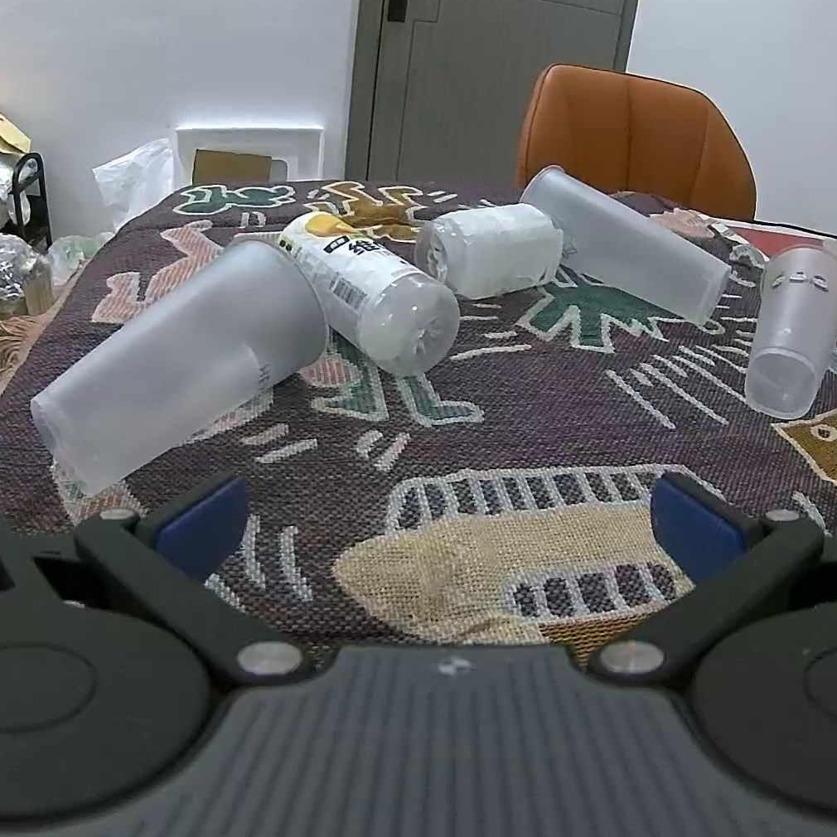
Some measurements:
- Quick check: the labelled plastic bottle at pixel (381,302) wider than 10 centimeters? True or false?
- False
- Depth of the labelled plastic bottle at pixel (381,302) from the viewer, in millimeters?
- 345 millimeters.
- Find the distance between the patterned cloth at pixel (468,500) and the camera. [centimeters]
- About 28.4 centimeters from the camera.
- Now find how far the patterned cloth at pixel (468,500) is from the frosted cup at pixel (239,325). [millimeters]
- Just about 140 millimeters.
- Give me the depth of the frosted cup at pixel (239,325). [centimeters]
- It's about 29.1 centimeters away.
